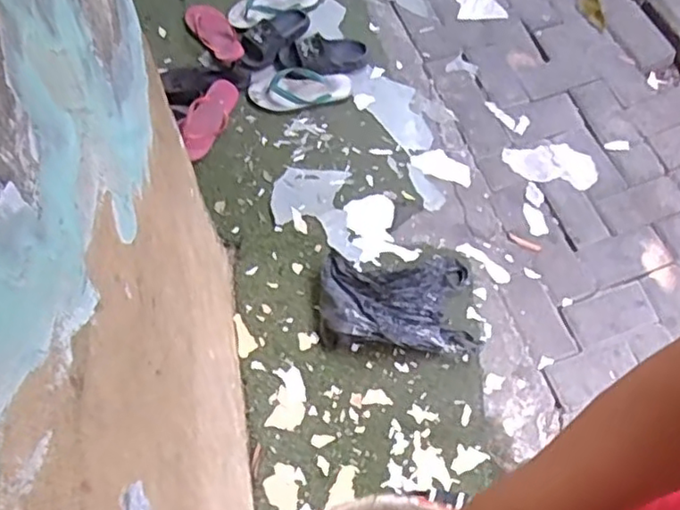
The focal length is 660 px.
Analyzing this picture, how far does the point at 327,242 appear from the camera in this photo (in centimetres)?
148.3

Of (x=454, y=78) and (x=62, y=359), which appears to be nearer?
(x=62, y=359)

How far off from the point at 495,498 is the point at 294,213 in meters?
1.156

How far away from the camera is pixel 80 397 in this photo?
423 millimetres

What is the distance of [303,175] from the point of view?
5.144 feet

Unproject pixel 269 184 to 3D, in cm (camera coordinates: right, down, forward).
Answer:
(-16.7, -16.7, 155.1)

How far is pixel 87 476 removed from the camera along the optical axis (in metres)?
0.415

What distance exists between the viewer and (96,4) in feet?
2.071

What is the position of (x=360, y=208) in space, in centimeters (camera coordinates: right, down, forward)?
(4.7, -10.9, 152.3)

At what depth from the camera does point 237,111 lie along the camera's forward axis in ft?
5.472

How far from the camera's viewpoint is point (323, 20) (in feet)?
6.008

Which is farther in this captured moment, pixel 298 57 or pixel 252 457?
pixel 298 57

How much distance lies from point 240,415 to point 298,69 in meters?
0.923

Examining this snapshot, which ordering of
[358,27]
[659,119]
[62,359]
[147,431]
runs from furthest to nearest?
[358,27], [659,119], [147,431], [62,359]

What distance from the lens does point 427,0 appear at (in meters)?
1.949

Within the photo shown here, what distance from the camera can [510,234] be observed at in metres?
1.533

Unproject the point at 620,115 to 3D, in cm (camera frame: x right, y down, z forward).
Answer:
(73.1, -36.4, 171.0)

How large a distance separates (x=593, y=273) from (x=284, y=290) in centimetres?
70.3

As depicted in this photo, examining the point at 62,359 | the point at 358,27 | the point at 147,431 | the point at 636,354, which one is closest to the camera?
the point at 62,359

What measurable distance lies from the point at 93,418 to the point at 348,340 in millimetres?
936

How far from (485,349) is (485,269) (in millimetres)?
199

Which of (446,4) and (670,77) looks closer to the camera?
(670,77)

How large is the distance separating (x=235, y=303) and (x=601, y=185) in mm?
939
